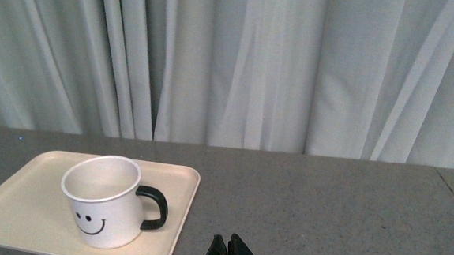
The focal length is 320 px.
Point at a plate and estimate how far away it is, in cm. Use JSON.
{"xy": [20, 208], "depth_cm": 46.4}
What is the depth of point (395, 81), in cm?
46.6
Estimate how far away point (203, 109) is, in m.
0.594
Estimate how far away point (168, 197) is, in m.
0.486
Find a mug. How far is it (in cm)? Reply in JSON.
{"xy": [103, 202], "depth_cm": 34.0}
